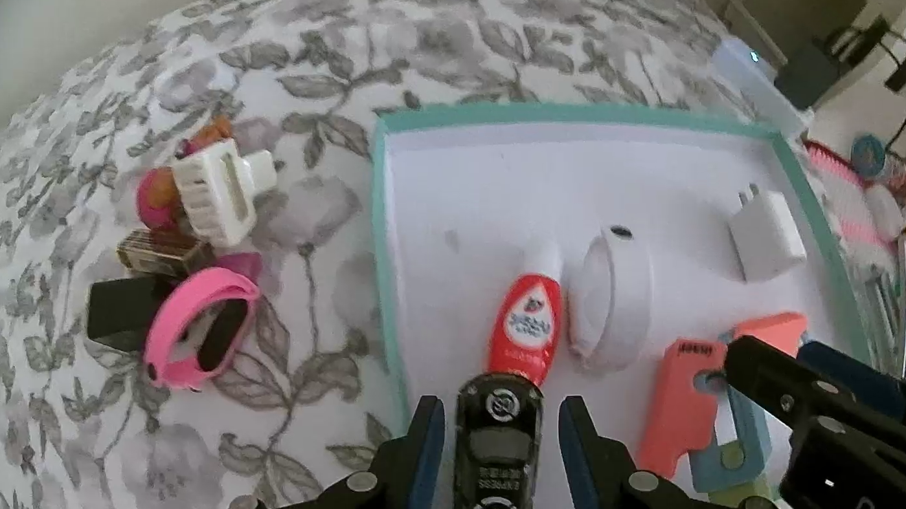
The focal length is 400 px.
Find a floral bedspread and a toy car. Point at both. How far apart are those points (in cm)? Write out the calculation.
Floral bedspread: pixel (267, 52), depth: about 22.0 cm
Toy car: pixel (498, 405), depth: about 14.4 cm
Offset in the image plane: about 28.9 cm
Depth offset = 22.0 - 14.4 = 7.6 cm
Distance = sqrt(offset in the image plane^2 + depth offset^2) = sqrt(28.9^2 + 7.6^2) = 29.9 cm
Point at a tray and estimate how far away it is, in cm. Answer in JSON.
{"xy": [469, 181], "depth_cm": 20.9}
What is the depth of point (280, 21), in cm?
24.6
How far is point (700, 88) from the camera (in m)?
0.274
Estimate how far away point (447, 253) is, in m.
0.195
